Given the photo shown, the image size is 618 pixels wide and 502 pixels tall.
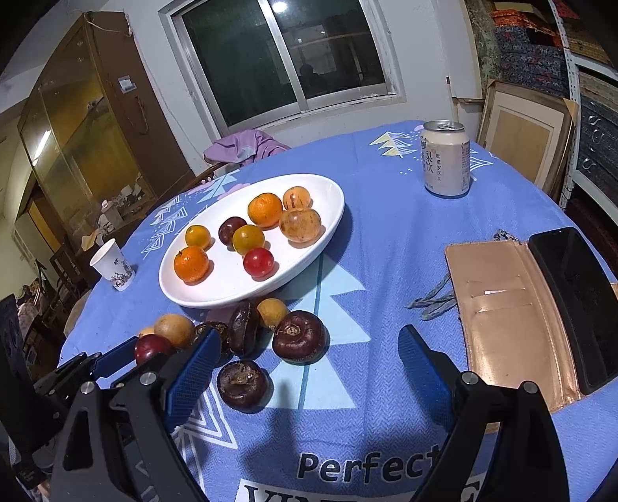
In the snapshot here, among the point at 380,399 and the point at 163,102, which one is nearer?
the point at 380,399

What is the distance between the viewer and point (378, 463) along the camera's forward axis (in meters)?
0.098

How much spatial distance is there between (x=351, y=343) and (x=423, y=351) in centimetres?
9.5

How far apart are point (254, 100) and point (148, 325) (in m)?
1.466

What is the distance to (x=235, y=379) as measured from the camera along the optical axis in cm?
15.5

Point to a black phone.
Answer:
[576,308]

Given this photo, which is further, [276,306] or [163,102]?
[163,102]

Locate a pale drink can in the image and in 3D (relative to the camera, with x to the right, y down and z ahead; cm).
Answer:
[445,159], at (15.9, -10.9, 23.8)

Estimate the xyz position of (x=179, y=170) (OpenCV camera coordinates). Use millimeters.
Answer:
(-805, -508, 1301)

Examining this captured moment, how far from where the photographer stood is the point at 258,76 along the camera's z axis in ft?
3.850

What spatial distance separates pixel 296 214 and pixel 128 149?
1.216 m

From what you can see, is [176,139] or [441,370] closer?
[441,370]

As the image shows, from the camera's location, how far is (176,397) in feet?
0.204

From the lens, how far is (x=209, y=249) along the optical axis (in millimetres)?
332

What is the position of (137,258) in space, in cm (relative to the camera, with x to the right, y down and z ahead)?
(-38.6, 1.1, 44.7)

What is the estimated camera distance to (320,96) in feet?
4.038

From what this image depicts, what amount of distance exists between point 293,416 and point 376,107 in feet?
4.666

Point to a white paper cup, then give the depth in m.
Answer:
(112, 265), 0.334 m

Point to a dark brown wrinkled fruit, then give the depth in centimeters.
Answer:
(244, 384), 15.2 centimeters

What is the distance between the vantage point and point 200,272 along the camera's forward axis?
27.1 cm

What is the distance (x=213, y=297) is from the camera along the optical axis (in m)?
0.249
